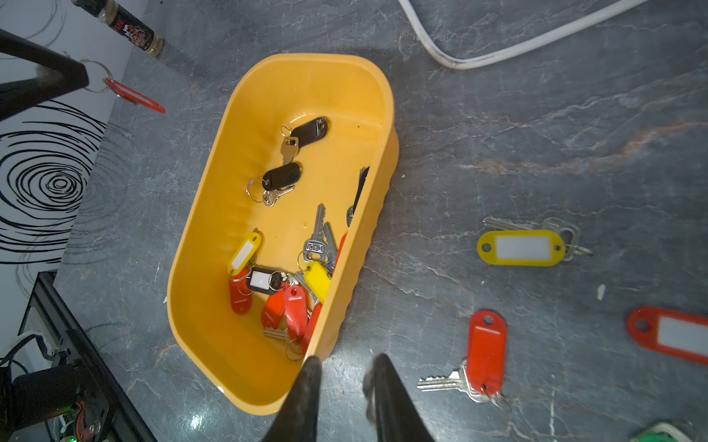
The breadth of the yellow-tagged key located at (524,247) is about 22 mm.
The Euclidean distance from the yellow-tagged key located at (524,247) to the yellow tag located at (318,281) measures 159 mm.
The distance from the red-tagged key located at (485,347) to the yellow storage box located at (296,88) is 247 mm.
